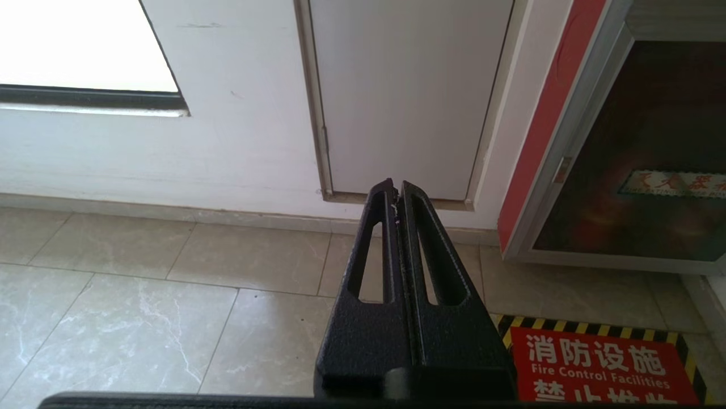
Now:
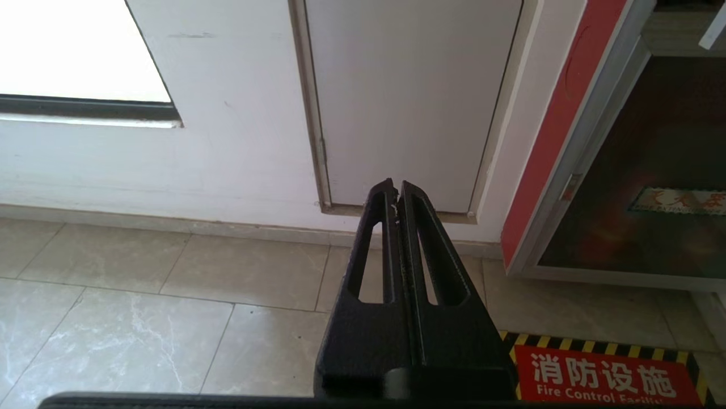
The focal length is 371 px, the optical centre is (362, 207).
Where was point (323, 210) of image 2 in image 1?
[325, 198]
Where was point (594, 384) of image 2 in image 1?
[587, 363]
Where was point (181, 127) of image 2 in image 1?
[188, 116]
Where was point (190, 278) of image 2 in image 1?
[196, 264]
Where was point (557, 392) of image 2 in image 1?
[551, 370]
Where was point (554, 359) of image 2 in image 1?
[549, 340]
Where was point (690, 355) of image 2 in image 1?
[679, 336]
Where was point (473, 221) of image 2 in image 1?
[470, 208]
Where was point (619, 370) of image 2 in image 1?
[611, 350]
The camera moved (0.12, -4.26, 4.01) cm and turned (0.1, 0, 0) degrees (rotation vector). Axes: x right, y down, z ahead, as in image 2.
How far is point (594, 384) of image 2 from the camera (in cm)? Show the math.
Match in image 1: (587, 363)
Lens distortion: small
Corrected for the turn = (587, 363) rotated by (-0.1, 0, 0) degrees = (587, 364)
Disparity in y = 364 - 384 = -20 px
Pixels from centre = 364 - 207 = 157 px
Depth = (focal length × move down - pixels from centre × move ahead) / disparity = (371 × (-4.26) - 157 × 4.01) / (-20) = (-1580.46 - 629.57) / (-20) = -2210.03 / (-20) = 110.5 cm
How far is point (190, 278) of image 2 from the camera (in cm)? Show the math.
Match in image 1: (196, 264)
Lens distortion: small
Corrected for the turn = (196, 264) rotated by (-0.1, 0, 0) degrees = (196, 265)
Disparity in y = 265 - 278 = -13 px
Pixels from centre = 265 - 207 = 58 px
Depth = (focal length × move down - pixels from centre × move ahead) / disparity = (371 × (-4.26) - 58 × 4.01) / (-13) = (-1580.46 - 232.58) / (-13) = -1813.04 / (-13) = 139.5 cm
